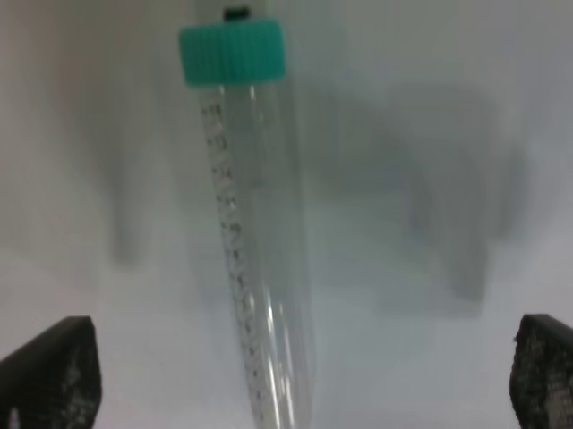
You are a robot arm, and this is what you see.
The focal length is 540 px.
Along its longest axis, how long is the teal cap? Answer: 23 mm
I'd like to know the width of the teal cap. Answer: 13 mm
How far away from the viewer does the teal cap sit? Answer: 116 mm
